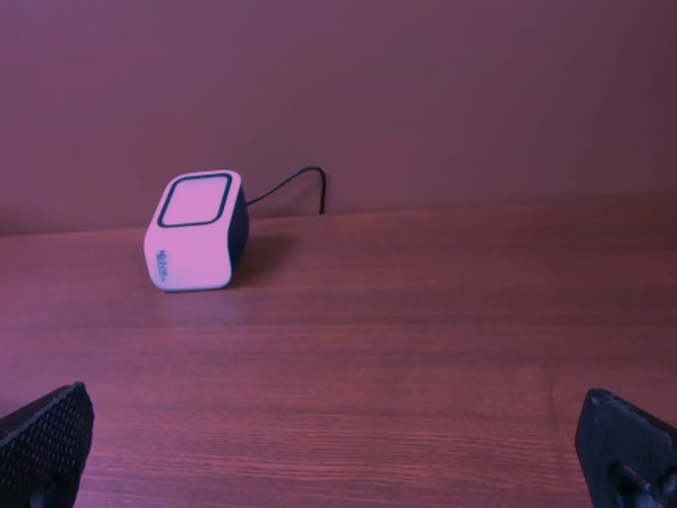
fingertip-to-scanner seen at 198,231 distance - 42.9 centimetres.
